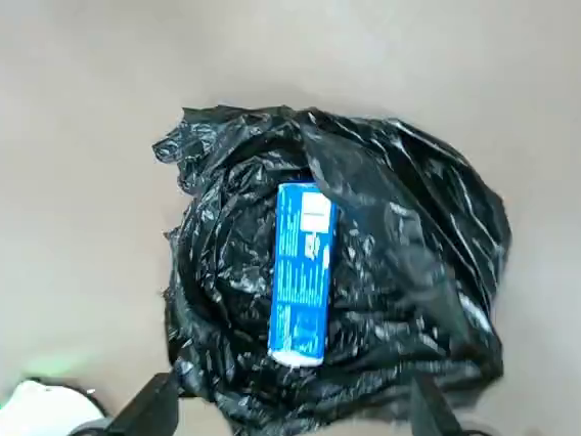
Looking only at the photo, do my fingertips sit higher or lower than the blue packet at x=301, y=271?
lower
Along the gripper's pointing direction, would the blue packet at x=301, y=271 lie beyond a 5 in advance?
yes
